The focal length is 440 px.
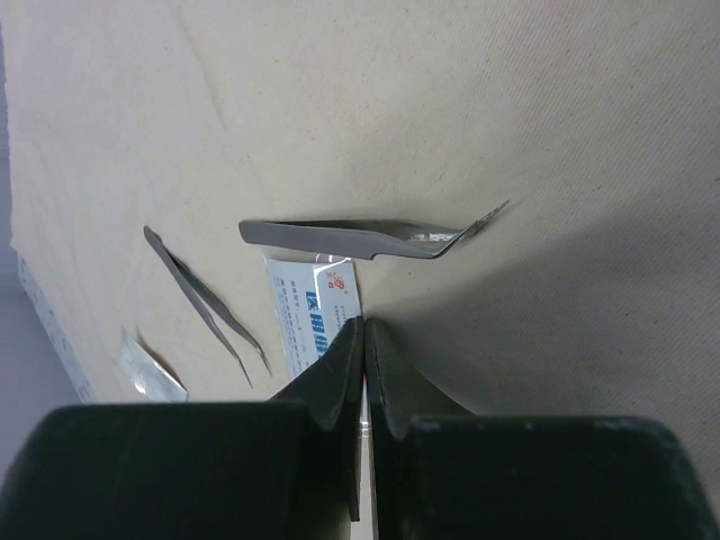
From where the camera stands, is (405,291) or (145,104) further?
(145,104)

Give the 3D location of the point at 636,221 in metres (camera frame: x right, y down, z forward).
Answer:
(0.051, -0.011, 0.084)

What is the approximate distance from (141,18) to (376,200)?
5.45 inches

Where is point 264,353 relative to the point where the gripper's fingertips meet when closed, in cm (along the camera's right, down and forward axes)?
(-4.7, 1.8, 5.5)

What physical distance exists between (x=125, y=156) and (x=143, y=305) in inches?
4.08

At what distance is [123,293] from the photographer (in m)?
0.31

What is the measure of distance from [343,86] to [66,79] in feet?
0.73

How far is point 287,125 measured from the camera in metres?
0.14

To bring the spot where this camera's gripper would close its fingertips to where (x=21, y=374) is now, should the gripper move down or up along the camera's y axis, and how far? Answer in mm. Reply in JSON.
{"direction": "down", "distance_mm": 128}

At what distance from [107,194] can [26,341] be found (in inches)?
22.25

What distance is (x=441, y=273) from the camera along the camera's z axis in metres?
0.12

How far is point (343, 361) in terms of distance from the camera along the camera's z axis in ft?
0.34

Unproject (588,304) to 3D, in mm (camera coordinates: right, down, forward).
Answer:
(48, 6, 96)

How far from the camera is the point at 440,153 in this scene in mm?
109

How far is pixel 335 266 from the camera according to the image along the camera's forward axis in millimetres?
149

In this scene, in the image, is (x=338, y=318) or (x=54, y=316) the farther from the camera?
(x=54, y=316)

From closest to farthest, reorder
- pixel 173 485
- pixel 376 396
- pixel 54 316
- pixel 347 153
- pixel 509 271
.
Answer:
pixel 173 485
pixel 376 396
pixel 509 271
pixel 347 153
pixel 54 316

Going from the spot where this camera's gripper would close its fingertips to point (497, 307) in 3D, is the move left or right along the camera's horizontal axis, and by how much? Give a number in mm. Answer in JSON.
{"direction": "right", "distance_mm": 34}

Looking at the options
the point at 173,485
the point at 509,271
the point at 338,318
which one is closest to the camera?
the point at 173,485

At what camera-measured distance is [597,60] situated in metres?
0.08

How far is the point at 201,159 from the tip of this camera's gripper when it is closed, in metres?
0.10

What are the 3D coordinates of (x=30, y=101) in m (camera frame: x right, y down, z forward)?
(-0.240, -0.124, 0.310)

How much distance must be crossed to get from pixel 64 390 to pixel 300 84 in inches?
29.23

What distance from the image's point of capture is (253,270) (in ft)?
0.61

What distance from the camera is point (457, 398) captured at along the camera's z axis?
5.19 inches

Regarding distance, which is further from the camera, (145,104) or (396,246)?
(145,104)

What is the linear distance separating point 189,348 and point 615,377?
233mm
